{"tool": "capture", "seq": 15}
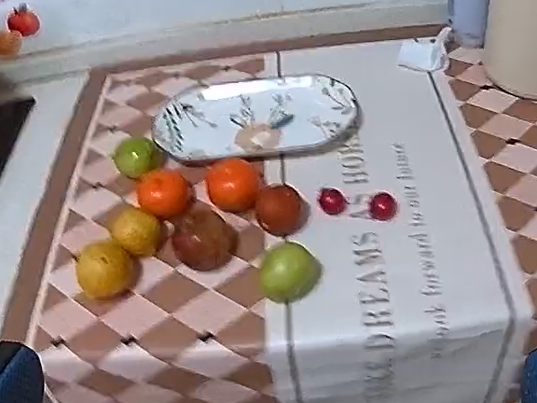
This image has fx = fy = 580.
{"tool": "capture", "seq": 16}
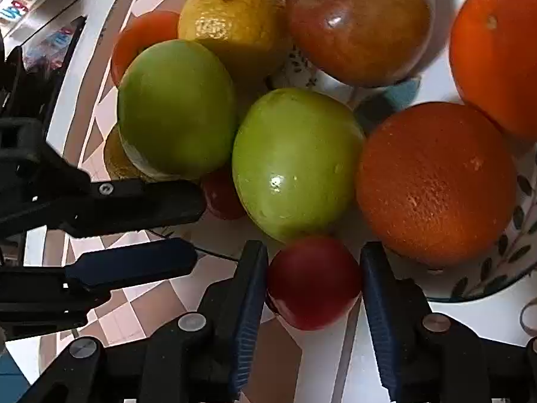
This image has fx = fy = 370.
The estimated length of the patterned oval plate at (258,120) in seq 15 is 28.3 cm.
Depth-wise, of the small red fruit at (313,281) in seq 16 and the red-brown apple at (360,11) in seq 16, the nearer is the small red fruit.
